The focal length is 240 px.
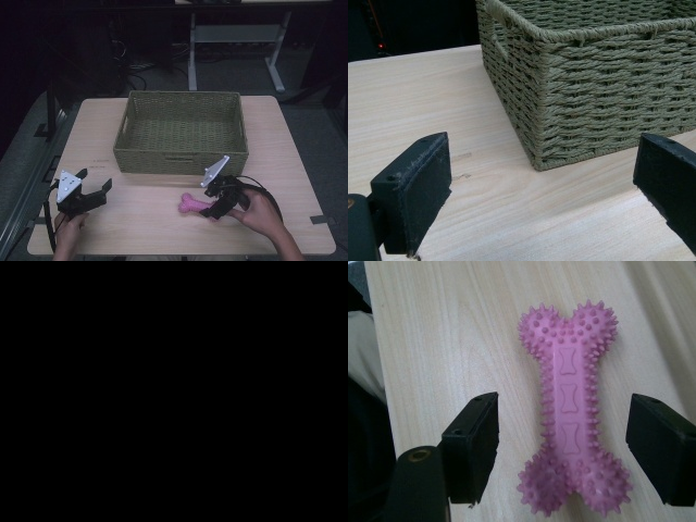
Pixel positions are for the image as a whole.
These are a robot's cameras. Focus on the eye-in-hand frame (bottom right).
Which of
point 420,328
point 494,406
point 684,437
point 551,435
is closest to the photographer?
point 684,437

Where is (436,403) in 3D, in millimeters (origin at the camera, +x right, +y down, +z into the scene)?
(-58, 9, 165)

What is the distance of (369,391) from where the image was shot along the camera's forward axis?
27.7 centimetres

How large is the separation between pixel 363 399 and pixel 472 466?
25.0cm

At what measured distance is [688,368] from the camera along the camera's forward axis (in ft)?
0.46

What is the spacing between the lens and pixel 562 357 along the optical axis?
0.13 m

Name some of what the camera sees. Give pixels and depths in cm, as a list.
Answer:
- pink bone toy (570,405): 12.2 cm

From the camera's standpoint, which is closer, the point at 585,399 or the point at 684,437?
the point at 684,437

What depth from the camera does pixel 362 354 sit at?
0.898 feet

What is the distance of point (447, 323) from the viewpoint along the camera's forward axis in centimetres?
17.7

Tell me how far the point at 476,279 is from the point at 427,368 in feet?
0.25

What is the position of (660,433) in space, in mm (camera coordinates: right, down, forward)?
(45, 14, 73)

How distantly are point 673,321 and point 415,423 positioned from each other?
0.18 metres

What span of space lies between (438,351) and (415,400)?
3.8 centimetres

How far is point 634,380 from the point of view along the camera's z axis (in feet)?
0.48

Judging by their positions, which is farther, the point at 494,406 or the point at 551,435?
the point at 551,435

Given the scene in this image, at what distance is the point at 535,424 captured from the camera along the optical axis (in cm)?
15.0

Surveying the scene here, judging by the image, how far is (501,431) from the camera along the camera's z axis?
0.504 ft
